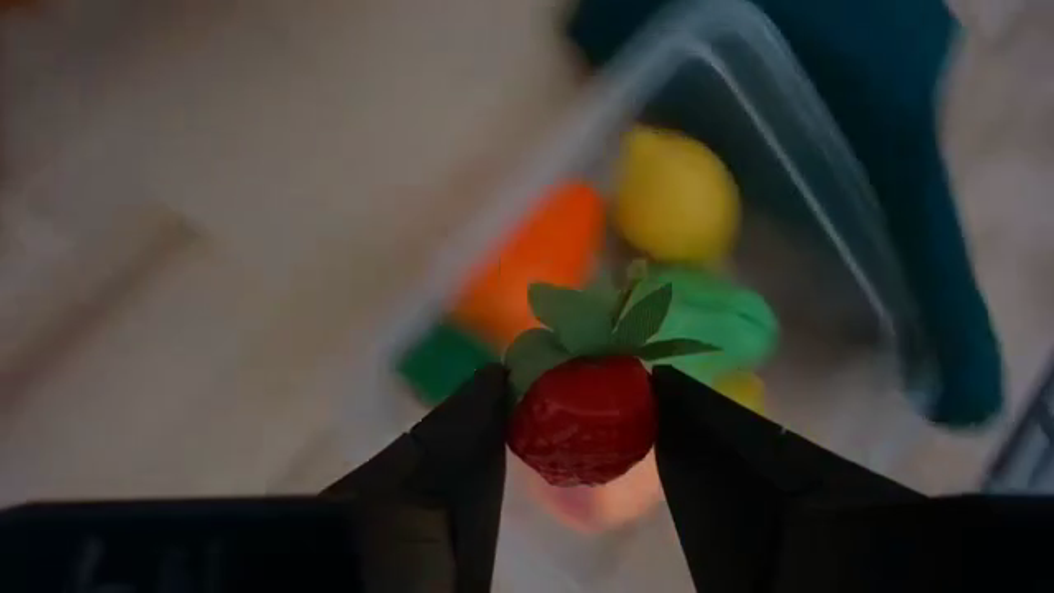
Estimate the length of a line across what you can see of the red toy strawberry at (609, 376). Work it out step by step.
True size ≈ 3.3 cm
Endpoints: (609, 303), (609, 480)
Size in the image = 480 - 303 = 177 px
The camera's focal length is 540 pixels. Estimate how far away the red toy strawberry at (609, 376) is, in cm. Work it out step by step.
Distance = focal length * true size / size in the image = 540 * 3.3 / 177 = 10.1 cm
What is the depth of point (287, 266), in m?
0.178
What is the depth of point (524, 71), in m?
0.202
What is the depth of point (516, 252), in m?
0.169
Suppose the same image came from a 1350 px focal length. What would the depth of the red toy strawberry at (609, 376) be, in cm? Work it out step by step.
Distance = focal length * true size / size in the image = 1350 * 3.3 / 177 = 25.2 cm
